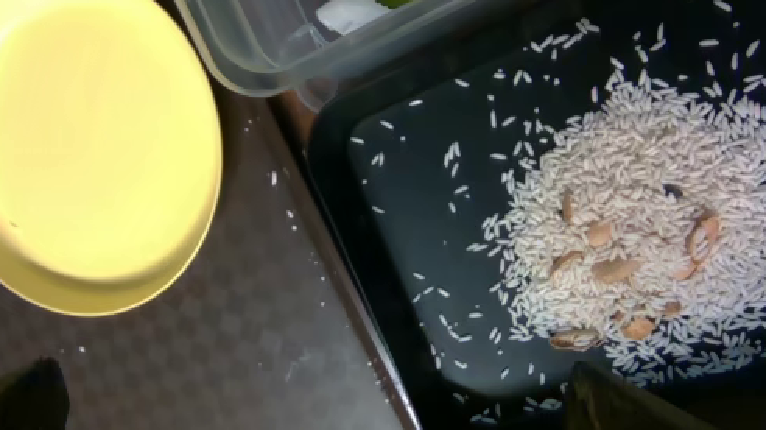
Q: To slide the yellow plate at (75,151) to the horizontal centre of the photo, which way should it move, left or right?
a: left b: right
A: b
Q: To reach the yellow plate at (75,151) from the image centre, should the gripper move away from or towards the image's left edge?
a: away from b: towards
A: b
